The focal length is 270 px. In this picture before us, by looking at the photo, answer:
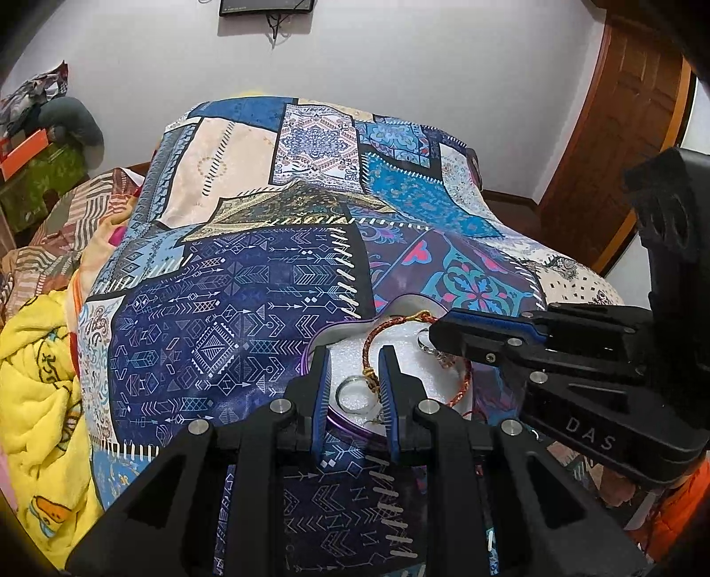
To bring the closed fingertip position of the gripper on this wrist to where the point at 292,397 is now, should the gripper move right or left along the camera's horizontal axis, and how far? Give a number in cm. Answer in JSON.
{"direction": "left", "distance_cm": 2.1}

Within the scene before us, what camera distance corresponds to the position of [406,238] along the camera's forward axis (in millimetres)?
241

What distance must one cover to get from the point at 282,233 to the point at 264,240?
17 mm

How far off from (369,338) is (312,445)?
89 mm

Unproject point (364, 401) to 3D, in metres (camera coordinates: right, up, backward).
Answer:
(0.004, -0.059, -0.131)

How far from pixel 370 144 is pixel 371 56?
87.3 centimetres

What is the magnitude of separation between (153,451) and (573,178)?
2.304 m

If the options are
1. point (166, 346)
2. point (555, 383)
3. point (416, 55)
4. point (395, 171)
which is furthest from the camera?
point (416, 55)

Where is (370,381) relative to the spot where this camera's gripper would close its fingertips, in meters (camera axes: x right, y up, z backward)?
(0.008, -0.015, -0.006)

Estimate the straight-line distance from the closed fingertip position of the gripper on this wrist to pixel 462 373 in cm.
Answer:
6.7

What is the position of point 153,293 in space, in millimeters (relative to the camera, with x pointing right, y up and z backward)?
(-163, -6, -175)

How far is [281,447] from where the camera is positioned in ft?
0.214

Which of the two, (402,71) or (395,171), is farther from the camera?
(402,71)

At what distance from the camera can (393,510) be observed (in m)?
0.108

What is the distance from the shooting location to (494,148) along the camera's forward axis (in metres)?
1.457

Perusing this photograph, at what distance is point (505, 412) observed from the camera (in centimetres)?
16.7

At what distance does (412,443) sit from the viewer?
0.067 metres

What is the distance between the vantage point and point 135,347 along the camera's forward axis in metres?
0.144

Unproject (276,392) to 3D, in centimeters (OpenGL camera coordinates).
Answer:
(-4.7, -6.2, -14.7)

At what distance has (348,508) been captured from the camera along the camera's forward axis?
0.106m

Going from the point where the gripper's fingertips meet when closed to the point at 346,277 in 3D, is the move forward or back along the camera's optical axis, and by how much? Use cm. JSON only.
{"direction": "forward", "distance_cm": 7.0}

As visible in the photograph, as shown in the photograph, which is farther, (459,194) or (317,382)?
(459,194)

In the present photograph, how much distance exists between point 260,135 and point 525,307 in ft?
1.760

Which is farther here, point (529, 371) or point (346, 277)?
point (346, 277)

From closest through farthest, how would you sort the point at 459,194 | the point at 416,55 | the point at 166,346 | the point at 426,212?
the point at 166,346 < the point at 426,212 < the point at 459,194 < the point at 416,55

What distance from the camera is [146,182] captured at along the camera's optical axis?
1.076 feet

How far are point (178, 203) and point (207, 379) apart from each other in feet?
0.979
